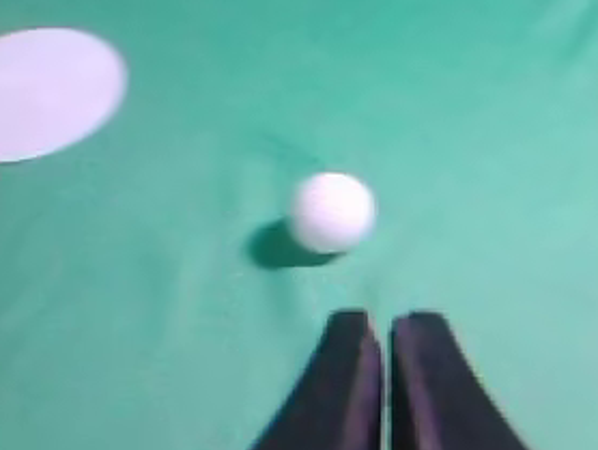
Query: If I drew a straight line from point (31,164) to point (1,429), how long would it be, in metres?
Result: 0.190 m
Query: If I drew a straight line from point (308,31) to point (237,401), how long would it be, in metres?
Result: 0.296 m
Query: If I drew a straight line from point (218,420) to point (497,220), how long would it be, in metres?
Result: 0.173 m
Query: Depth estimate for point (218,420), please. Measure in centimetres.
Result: 48.9 cm
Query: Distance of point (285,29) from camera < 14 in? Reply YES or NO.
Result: NO
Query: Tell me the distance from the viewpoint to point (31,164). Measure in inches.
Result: 25.5 in
